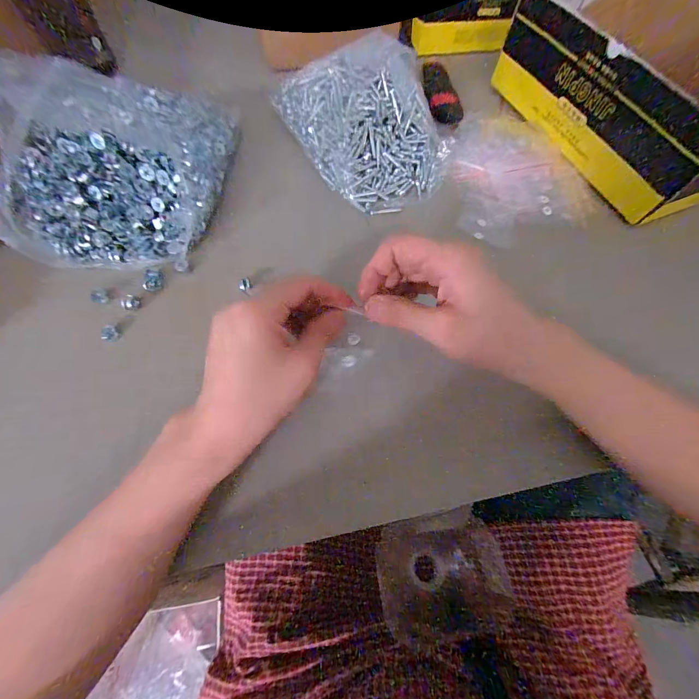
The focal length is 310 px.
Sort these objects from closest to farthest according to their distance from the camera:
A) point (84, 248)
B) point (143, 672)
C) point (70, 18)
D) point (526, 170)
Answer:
point (84, 248)
point (526, 170)
point (70, 18)
point (143, 672)

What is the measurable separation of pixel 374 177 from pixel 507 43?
27.0cm

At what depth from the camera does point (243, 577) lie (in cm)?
36.7

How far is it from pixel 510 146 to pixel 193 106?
0.381 m

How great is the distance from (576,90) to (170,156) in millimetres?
461

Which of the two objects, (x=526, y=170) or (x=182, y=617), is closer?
(x=526, y=170)

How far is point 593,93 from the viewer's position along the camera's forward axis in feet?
1.111

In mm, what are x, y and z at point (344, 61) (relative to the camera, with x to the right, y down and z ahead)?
(-6, -342, 363)

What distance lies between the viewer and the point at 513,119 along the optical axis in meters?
0.422

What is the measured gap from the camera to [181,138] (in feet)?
1.069

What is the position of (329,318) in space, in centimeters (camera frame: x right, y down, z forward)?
(-1.7, -2.6, 25.8)

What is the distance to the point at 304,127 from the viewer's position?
367mm

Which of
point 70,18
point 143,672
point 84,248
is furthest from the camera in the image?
point 143,672

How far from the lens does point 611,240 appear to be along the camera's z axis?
14.41 inches

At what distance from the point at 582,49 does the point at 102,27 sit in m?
0.624

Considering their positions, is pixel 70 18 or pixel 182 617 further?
pixel 182 617

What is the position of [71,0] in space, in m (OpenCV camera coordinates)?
(-0.370, -0.465, 0.408)

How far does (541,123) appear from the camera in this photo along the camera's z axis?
0.399m

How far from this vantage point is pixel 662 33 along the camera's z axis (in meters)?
0.476

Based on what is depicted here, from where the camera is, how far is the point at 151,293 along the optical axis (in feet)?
1.008

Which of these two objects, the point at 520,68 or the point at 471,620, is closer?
the point at 471,620

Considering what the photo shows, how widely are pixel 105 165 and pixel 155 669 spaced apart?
34.63 inches

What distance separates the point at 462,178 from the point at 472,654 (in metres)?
0.521
